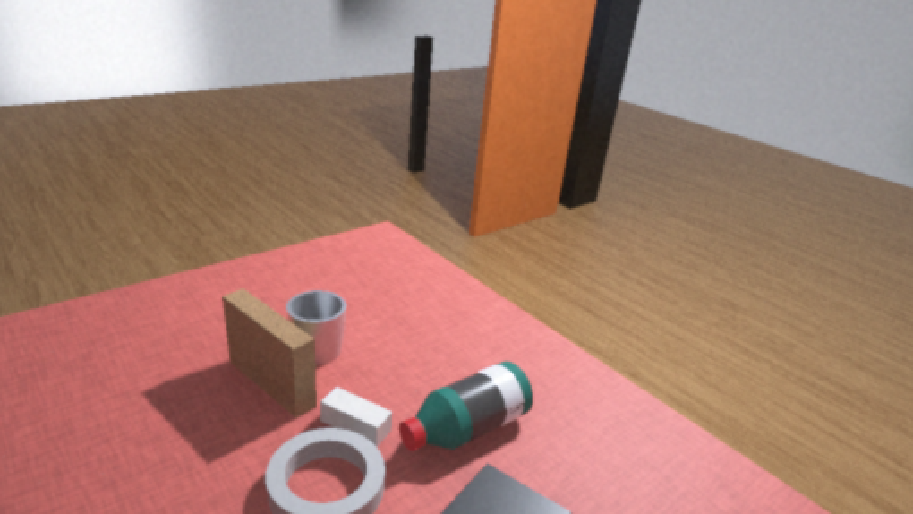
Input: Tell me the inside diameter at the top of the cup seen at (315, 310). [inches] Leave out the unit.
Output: 2.4
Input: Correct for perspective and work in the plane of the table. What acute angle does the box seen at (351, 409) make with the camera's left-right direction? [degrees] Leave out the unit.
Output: 27
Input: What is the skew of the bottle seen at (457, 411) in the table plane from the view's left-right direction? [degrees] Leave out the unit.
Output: 37
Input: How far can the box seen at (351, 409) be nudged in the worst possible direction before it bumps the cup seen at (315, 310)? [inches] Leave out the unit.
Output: 2.9
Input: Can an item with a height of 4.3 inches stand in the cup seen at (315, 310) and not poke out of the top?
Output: no
